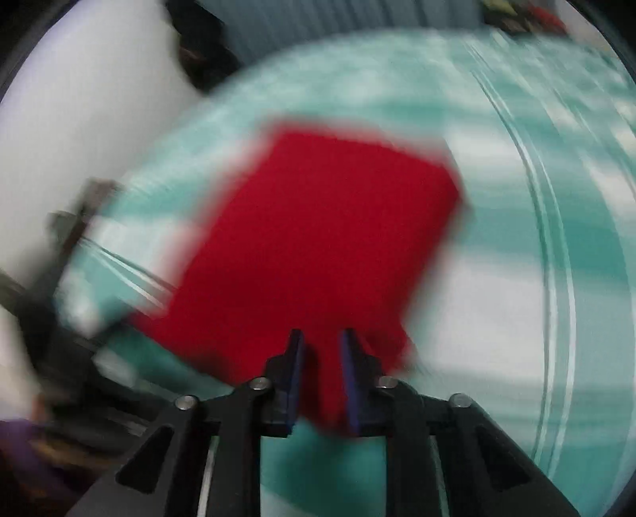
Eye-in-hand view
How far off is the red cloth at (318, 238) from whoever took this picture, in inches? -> 6.0 inches
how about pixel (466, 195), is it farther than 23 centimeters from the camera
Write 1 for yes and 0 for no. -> 0
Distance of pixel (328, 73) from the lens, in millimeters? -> 402 millimeters
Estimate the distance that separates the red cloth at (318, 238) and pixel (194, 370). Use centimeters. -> 12.1 centimeters
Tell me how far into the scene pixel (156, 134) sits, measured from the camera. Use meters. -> 1.499 meters
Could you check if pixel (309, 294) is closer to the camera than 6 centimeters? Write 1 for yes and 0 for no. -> 0
